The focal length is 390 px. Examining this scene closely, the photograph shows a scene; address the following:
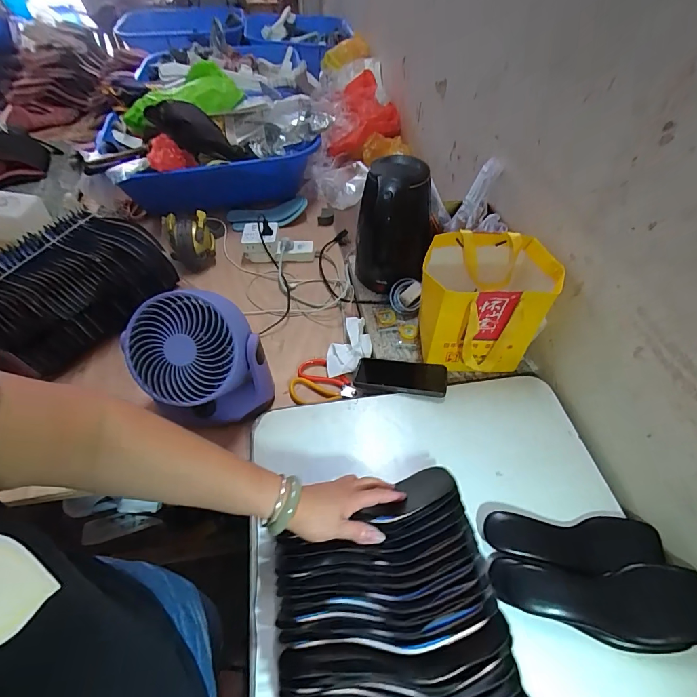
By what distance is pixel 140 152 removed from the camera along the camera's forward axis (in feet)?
3.231

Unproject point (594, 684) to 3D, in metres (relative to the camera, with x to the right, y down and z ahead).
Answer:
(0.273, 0.373, 0.431)

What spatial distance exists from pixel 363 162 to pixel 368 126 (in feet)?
0.350

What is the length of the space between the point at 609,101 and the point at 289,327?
643 mm

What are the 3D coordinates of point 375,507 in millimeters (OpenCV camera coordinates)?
(34, 199, 485)

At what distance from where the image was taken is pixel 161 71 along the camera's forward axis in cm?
134.9

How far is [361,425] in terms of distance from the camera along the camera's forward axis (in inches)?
25.01

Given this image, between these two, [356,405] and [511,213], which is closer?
[356,405]

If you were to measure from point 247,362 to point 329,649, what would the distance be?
0.389 meters

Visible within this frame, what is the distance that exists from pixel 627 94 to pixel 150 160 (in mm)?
926

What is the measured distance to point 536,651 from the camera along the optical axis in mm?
444

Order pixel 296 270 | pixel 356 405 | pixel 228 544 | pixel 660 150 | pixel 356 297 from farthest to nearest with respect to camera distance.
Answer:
1. pixel 228 544
2. pixel 296 270
3. pixel 356 297
4. pixel 356 405
5. pixel 660 150

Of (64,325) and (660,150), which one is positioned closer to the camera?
(660,150)

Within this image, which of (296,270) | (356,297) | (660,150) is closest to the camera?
(660,150)

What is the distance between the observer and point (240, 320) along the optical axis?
59.4 cm

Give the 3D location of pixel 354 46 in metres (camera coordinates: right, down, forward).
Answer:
(0.023, -1.189, 1.528)

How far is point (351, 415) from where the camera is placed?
0.648m

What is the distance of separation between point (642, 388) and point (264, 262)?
0.797 meters

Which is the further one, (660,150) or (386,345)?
(386,345)

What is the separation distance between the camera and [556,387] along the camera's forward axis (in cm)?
71.0

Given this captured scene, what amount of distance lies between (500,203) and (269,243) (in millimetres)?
527

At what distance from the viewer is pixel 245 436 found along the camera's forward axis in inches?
27.03

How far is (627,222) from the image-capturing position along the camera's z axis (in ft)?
1.661
